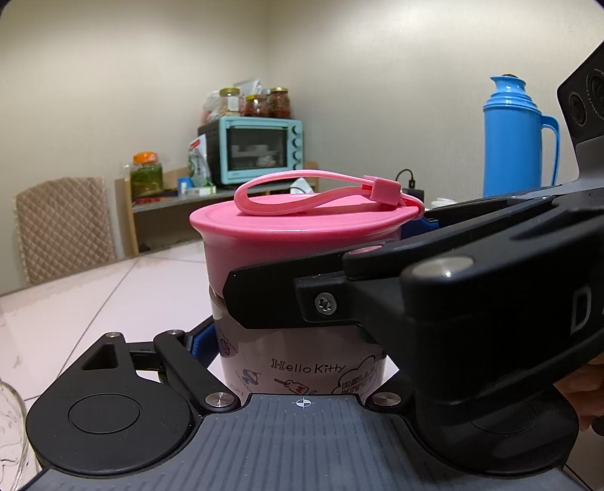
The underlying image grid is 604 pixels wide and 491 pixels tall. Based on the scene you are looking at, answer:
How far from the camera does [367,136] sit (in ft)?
3.64

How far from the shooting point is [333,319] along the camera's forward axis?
70mm

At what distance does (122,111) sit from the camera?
0.97 metres

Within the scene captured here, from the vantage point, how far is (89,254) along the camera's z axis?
2.922 ft

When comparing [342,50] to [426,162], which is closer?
[426,162]

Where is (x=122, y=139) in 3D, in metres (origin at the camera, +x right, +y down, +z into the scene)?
(-0.796, -0.488, 1.007)

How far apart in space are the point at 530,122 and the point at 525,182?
0.11m

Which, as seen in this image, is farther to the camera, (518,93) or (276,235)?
(518,93)

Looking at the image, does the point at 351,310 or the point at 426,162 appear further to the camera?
the point at 426,162

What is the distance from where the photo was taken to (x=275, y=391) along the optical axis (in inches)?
3.57

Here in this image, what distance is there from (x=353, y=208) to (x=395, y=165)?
1.06 metres

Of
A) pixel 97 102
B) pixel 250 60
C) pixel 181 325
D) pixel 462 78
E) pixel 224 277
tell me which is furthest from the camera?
pixel 250 60

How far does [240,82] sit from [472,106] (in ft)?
3.70

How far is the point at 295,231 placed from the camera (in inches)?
3.08

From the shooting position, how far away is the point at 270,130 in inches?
48.61

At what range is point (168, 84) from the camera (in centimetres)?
108.3

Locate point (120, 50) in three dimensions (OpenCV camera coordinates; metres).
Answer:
(-0.843, -0.922, 0.858)

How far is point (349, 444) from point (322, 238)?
0.05 metres

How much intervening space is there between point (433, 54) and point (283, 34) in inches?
34.86

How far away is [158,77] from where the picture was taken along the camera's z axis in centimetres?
103.7

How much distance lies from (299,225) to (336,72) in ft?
4.33

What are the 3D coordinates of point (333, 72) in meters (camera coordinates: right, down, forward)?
(0.142, -0.821, 1.129)

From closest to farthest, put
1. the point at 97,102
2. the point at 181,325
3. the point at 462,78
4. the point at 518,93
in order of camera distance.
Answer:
the point at 181,325
the point at 518,93
the point at 462,78
the point at 97,102
